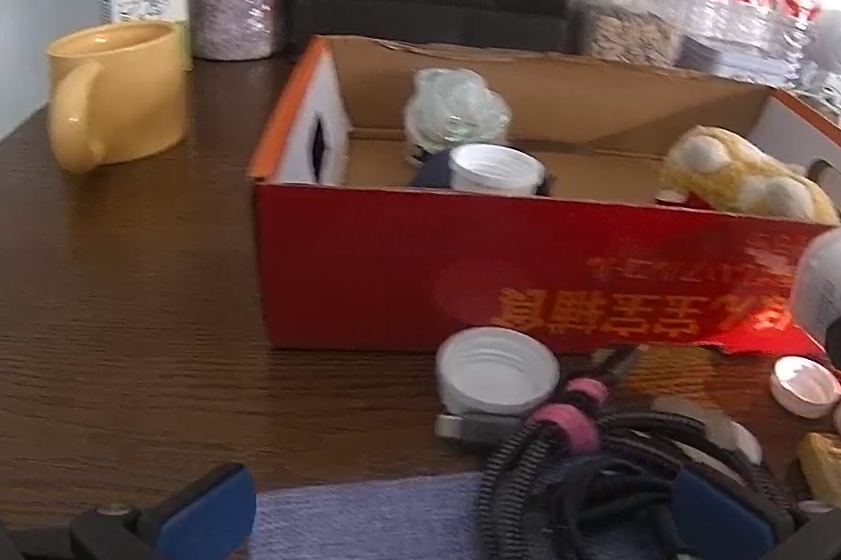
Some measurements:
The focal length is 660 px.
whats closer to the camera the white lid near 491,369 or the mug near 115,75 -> the white lid
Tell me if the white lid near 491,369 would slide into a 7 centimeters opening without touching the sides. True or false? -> true
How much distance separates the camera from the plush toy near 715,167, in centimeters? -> 30.4 centimeters
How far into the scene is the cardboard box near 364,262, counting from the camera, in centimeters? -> 22.4 centimeters
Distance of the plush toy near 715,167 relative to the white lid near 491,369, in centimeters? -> 16.5 centimeters
